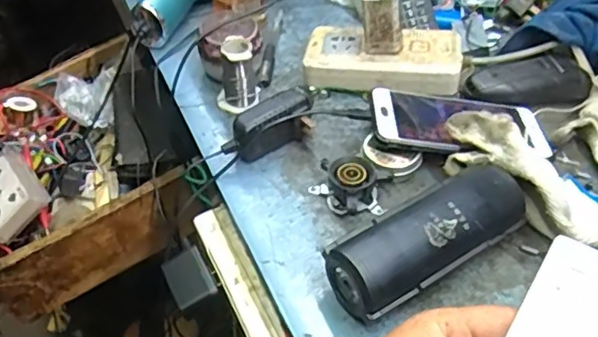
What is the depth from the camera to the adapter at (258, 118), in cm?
50.6
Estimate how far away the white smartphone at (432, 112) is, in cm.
51.2
